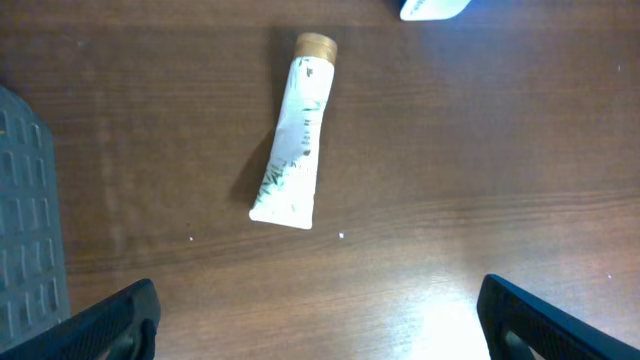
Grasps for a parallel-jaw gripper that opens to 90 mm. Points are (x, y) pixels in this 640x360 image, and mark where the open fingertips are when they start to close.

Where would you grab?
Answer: [[260, 115], [334, 136]]

